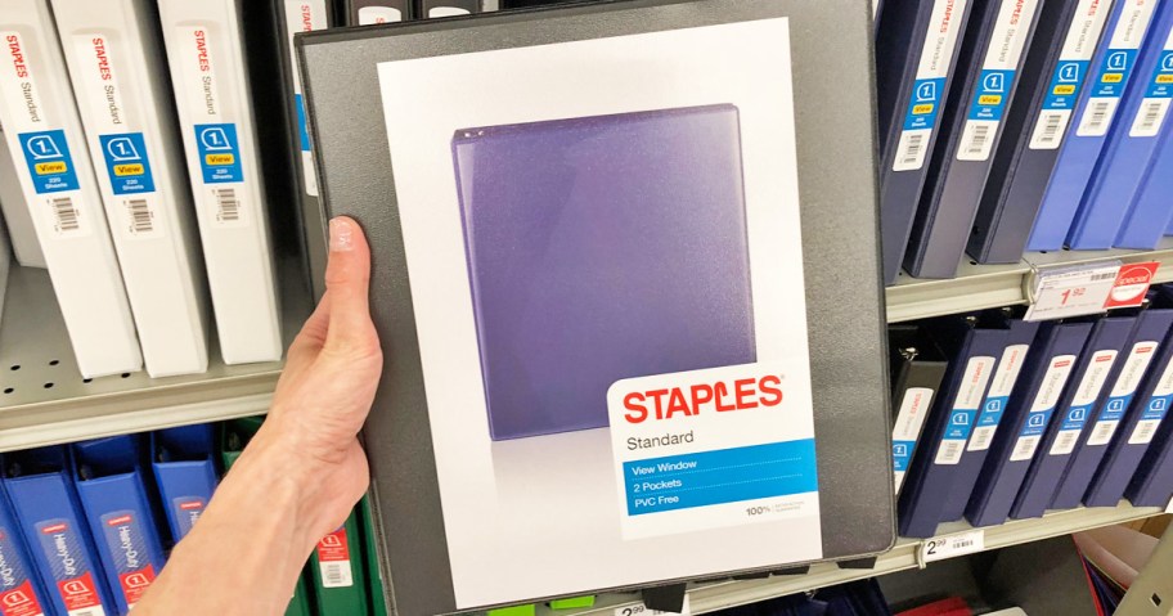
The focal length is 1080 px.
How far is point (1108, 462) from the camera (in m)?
1.408
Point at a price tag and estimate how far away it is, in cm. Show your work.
Position in the image: (1073, 291)
Endpoints: (1027, 311), (1119, 273)
Span in the image = sqrt((1119 - 1027)^2 + (311 - 273)^2) = 100 px
Real span ≈ 11.0 cm
Distance from the camera = focal length * real span / span in the image = 1080 * 11.0 / 100 = 118.8 cm
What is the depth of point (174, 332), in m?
0.991
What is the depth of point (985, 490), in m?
1.388
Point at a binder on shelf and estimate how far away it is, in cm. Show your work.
Position in the image: (951, 417)
Endpoints: (912, 535), (987, 311)
Span in the image = sqrt((987 - 912)^2 + (535 - 311)^2) = 236 px
Real span ≈ 28.5 cm
Distance from the camera = focal length * real span / span in the image = 1080 * 28.5 / 236 = 130.4 cm
